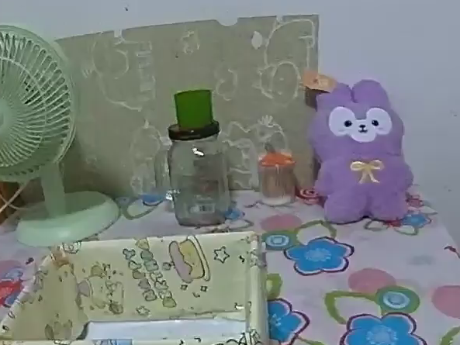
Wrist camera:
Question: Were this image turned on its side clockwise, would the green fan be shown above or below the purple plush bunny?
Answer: Above.

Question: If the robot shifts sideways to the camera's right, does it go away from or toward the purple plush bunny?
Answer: Toward.

